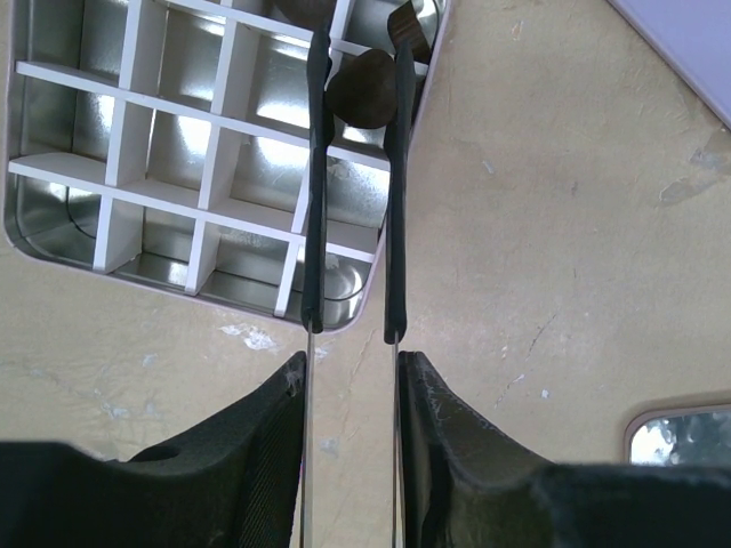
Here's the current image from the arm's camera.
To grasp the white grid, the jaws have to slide left.
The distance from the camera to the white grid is 0.233 meters.
